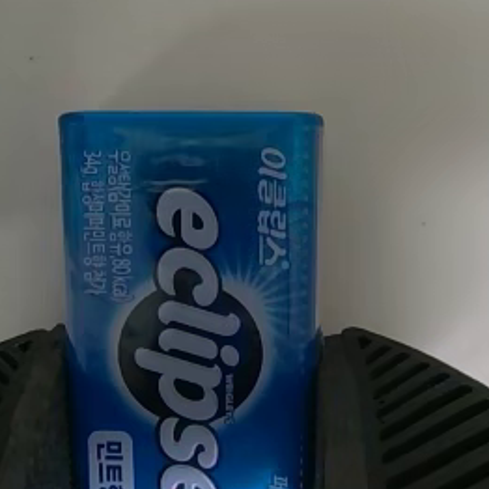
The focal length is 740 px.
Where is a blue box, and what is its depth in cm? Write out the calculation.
Pixel: (187, 206)
Edges: (69, 359), (316, 359)
Span in pixels = 316 - 69 = 247 px
Actual span ≈ 3.5 cm
Distance from the camera = focal length * actual span / span in pixels = 740 * 3.5 / 247 = 10.5 cm
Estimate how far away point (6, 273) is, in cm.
12.3
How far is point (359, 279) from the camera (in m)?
0.13
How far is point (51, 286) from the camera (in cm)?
12.4
